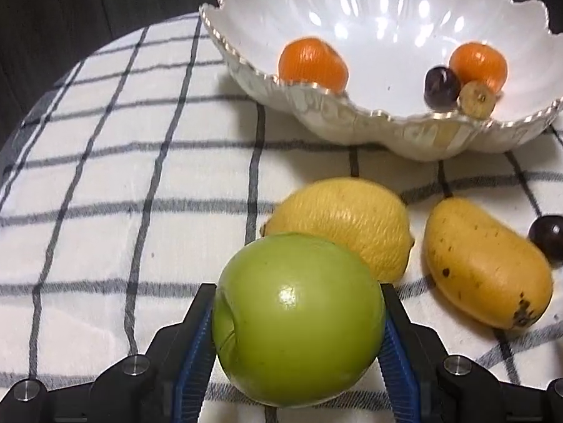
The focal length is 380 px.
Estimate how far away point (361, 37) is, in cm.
33.2
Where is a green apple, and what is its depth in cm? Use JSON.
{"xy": [296, 321], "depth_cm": 8.3}
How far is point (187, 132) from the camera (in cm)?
25.5
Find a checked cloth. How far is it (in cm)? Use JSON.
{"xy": [100, 170], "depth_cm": 23.2}
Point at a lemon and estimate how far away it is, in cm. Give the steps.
Position in the image: (343, 223)
Edges: (288, 196), (412, 246)
Apparent size = √((412 − 288)² + (246 − 196)²) = 134 px
True size ≈ 5.6 cm
Depth = focal length × true size ÷ apparent size = 380 × 5.6 ÷ 134 = 15.9 cm
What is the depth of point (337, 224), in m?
0.15
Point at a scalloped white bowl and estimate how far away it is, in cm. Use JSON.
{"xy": [432, 139], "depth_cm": 17.8}
